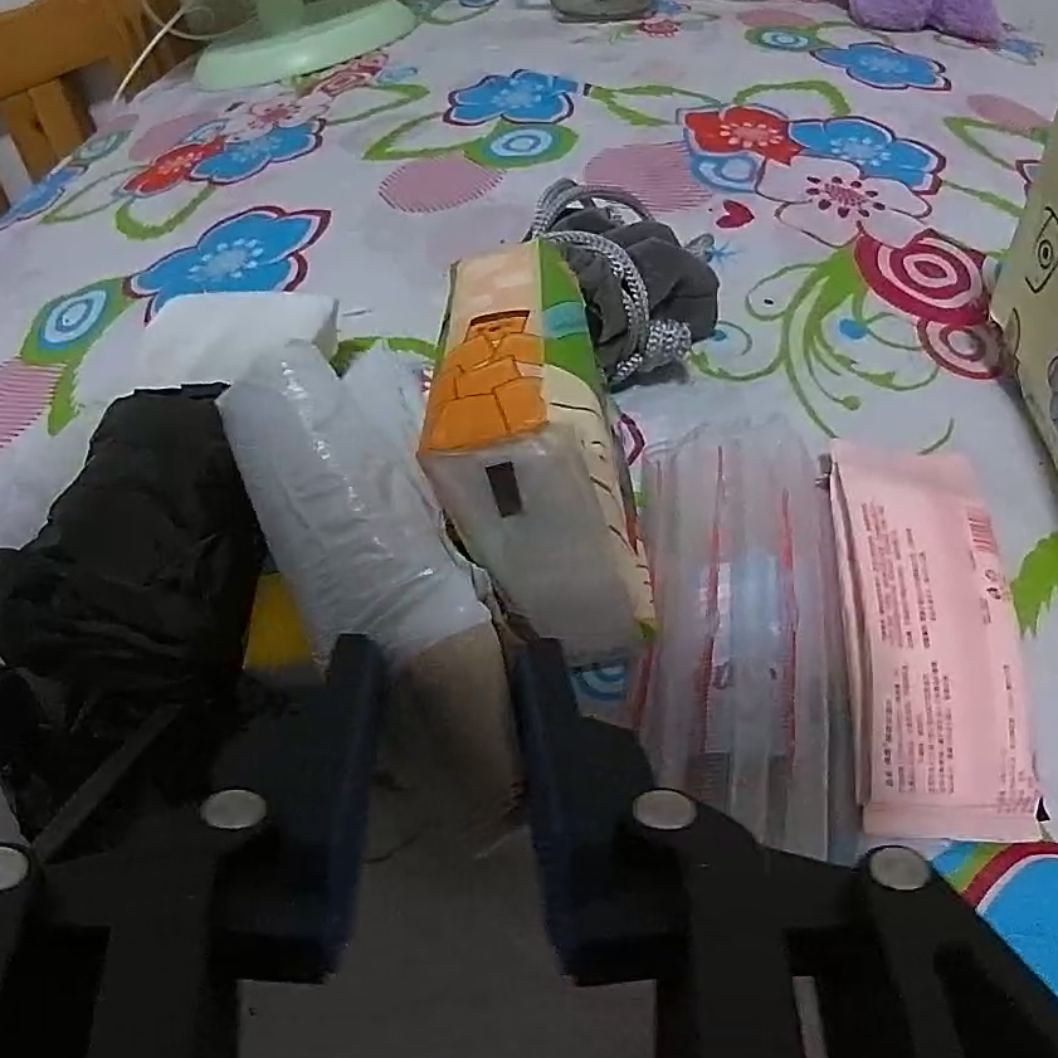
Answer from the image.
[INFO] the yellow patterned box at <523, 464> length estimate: 80mm
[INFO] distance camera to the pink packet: 126mm
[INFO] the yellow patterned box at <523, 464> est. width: 29mm
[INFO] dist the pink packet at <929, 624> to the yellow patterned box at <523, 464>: 88mm
